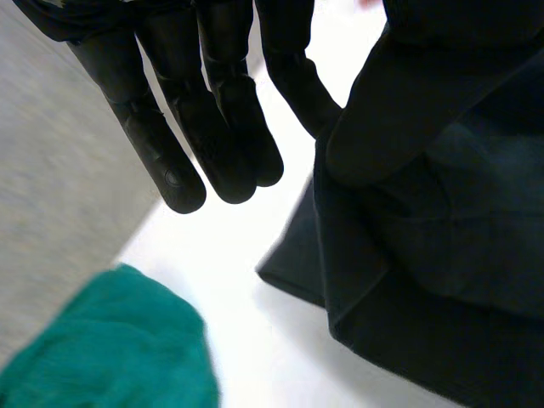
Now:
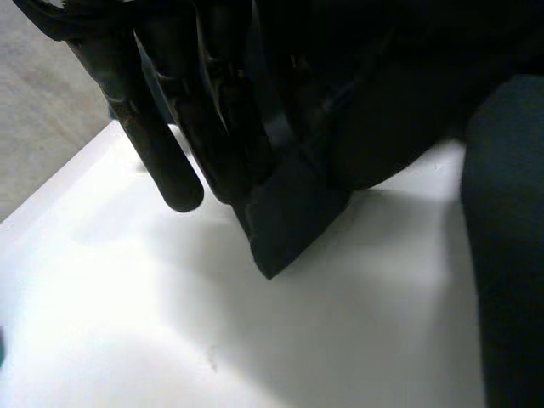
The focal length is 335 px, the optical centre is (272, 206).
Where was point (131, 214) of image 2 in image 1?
[255, 245]
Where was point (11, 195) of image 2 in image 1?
[148, 201]
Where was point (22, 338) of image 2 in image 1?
[211, 315]
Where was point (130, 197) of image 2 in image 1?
[250, 230]
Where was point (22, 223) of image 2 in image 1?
[166, 228]
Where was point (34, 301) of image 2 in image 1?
[208, 293]
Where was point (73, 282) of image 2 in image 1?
[230, 286]
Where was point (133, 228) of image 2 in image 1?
[259, 255]
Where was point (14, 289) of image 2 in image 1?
[190, 283]
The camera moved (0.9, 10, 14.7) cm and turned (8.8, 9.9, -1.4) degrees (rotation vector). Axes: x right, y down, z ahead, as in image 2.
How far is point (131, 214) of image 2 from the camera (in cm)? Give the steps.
In image 1: (255, 245)
Lens distortion: small
Corrected for the turn = (255, 245) rotated by (-8.8, -9.9, 1.4) degrees = (193, 299)
Parallax in y = 299 - 214 = 85 px
Pixels from centre = 299 - 206 = 93 px
Depth = (focal length · move down - pixels from centre · move ahead) / parallax = (335 · 10 - 93 · 14.7) / 85 = (3350 - 1367.1) / 85 = 1982.9 / 85 = 23.3 cm
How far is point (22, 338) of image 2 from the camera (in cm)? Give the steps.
In image 1: (211, 315)
Lens distortion: small
Corrected for the turn = (211, 315) rotated by (-8.8, -9.9, 1.4) degrees = (138, 380)
Parallax in x = 138 - 22 = 116 px
Pixels from centre = 138 - 272 = -134 px
Depth = (focal length · move right - pixels from centre · move ahead) / parallax = (335 · 0.9 - (-134) · 14.7) / 116 = (301.5 - (-1969.8)) / 116 = 2271.3 / 116 = 19.6 cm
